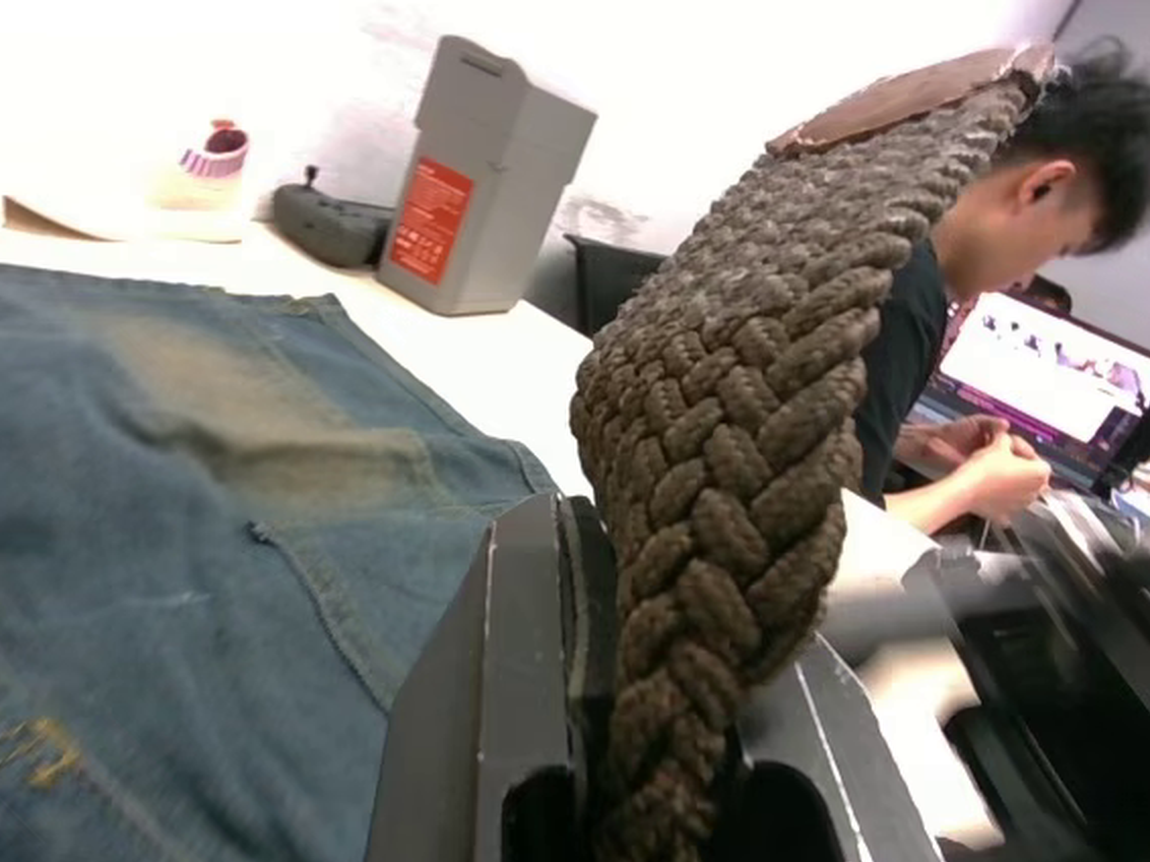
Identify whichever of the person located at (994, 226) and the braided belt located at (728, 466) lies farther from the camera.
the person

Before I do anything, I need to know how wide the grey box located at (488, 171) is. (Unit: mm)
Something like 122 mm.

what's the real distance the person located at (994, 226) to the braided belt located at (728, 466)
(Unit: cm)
They're about 103.5 cm apart.

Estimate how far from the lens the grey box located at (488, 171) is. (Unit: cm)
58.4 cm from the camera.

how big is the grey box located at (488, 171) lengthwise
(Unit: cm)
18.3 cm end to end.

